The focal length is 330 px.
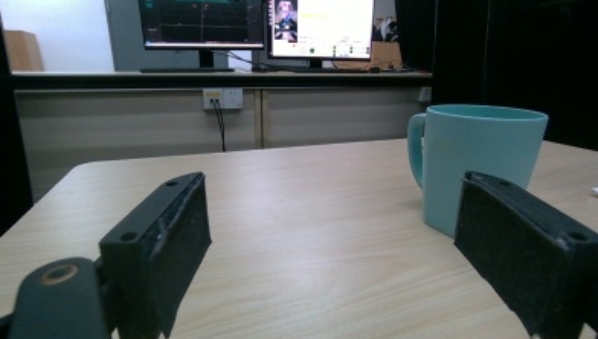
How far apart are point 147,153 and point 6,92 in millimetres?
525

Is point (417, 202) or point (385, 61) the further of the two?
point (385, 61)

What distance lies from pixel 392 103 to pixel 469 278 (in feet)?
4.790

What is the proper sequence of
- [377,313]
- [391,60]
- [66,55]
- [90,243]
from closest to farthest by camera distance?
[377,313]
[90,243]
[391,60]
[66,55]

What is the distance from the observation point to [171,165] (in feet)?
1.518

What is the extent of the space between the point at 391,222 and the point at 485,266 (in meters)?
0.221

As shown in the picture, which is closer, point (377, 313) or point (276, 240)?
point (377, 313)

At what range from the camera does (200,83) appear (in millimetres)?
1279

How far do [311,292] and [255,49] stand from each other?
1698mm

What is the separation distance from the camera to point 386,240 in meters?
0.273

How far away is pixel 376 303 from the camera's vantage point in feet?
0.659

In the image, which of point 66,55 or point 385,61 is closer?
point 385,61

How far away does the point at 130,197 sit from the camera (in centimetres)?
35.2

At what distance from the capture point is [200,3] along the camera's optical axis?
1588 millimetres

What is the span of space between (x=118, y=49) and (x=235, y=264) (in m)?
2.352

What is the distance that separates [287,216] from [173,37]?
1.562 m

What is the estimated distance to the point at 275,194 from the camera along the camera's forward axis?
36.5 centimetres

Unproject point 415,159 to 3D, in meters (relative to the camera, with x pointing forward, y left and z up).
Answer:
(0.321, -0.113, 0.010)

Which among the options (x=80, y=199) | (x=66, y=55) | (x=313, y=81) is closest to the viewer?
(x=80, y=199)

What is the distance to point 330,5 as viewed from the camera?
1717 millimetres

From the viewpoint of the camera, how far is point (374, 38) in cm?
213.8

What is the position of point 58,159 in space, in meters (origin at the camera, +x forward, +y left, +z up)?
(1.273, 0.930, 0.038)

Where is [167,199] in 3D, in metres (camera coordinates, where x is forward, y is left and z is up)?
(0.081, 0.032, -0.007)
